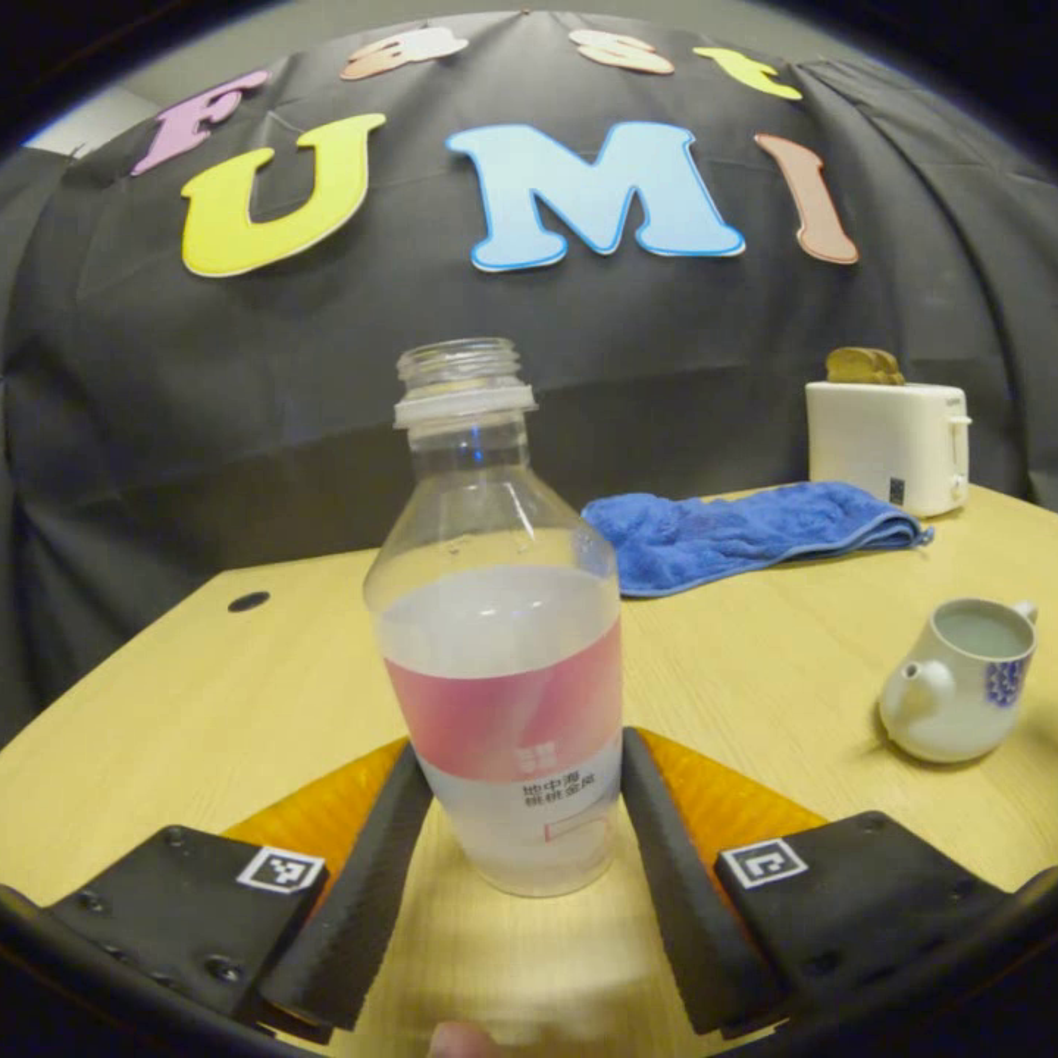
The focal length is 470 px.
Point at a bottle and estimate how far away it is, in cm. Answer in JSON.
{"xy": [492, 589], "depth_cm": 9.3}
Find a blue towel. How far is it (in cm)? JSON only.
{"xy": [689, 541], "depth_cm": 42.3}
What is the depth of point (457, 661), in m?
0.093
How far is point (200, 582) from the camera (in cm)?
64.3
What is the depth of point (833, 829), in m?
0.060
